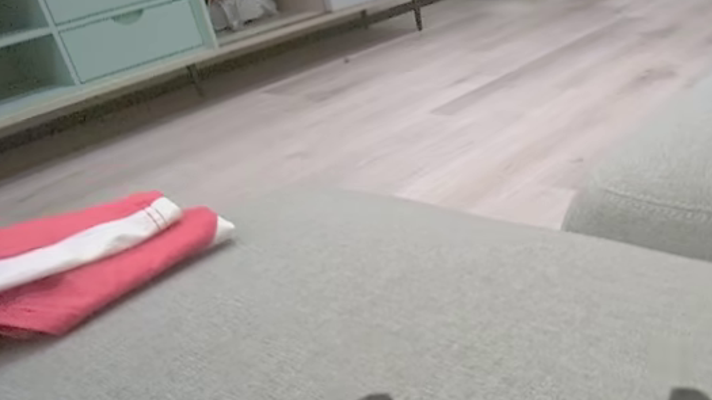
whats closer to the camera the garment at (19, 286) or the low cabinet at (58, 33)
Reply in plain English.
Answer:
The garment.
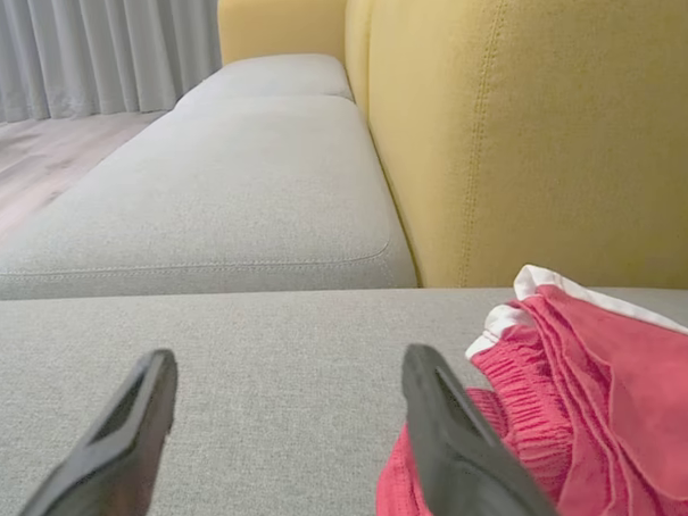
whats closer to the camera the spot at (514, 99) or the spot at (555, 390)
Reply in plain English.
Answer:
The spot at (555, 390).
